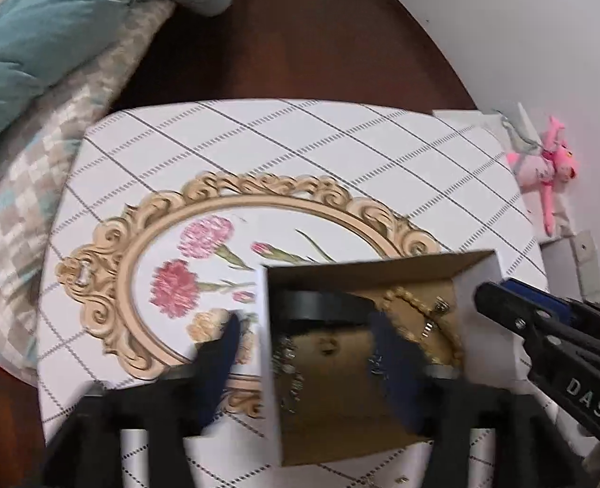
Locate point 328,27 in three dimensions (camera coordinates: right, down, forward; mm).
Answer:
(132, -1058, 1121)

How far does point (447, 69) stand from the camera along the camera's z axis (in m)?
1.01

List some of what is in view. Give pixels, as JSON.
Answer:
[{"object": "black band", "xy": [322, 304]}]

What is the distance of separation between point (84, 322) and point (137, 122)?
22.5 cm

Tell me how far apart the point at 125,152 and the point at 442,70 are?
136.3cm

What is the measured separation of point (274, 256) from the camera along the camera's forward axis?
238 mm

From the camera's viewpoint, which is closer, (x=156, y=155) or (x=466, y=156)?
(x=156, y=155)

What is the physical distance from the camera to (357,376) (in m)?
0.21

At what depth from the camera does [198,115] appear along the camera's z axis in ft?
0.94

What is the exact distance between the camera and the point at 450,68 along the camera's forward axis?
3.272 ft

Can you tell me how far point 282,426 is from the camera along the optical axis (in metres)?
0.19

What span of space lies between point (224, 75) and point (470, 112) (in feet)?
2.77

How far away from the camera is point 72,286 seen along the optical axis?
20.7 cm

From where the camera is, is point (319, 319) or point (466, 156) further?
point (466, 156)

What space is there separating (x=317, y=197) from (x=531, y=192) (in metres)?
0.73

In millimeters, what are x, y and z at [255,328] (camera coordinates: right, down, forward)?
(-34, 65, 216)

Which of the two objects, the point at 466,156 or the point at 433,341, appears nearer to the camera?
the point at 433,341

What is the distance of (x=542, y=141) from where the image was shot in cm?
55.7
